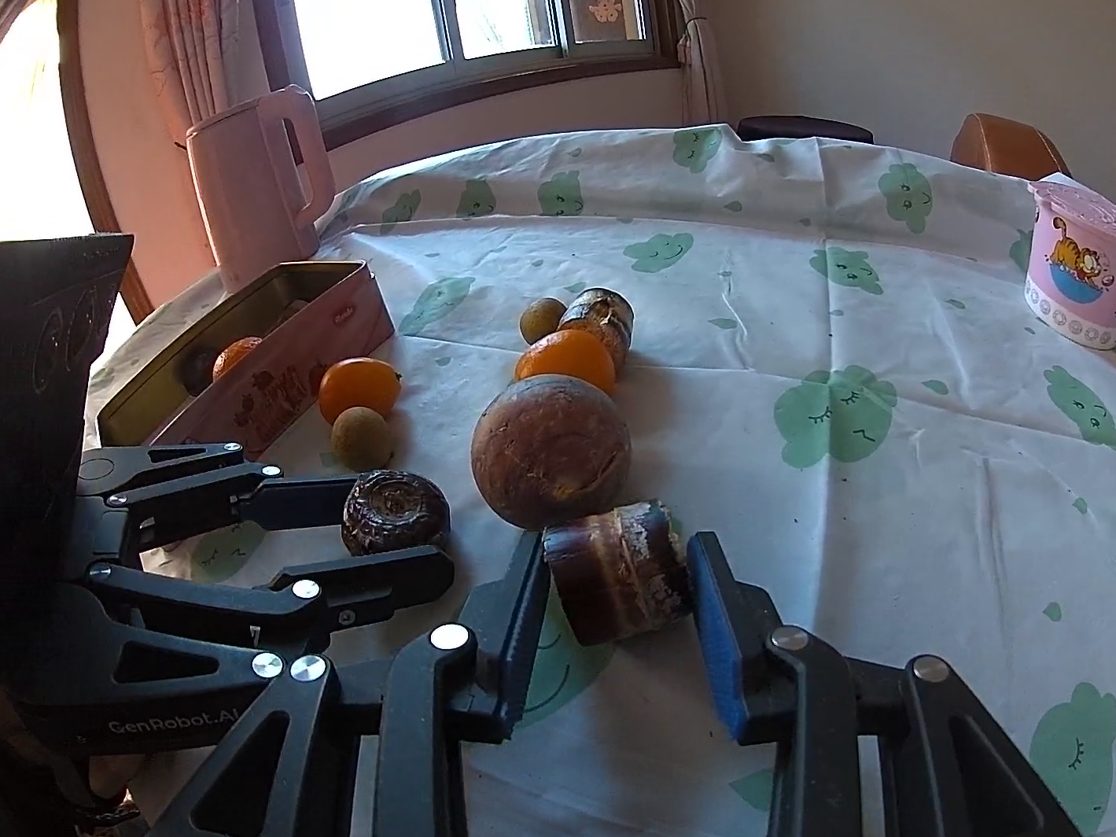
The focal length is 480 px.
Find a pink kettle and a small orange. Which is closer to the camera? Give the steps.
Pink kettle: pixel (256, 210), depth ≈ 38.5 cm
Small orange: pixel (571, 352), depth ≈ 18.0 cm
Compare the depths: 18.0 < 38.5
Closer to the camera: small orange
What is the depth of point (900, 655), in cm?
10.5
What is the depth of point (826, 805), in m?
0.04
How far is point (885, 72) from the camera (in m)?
1.53
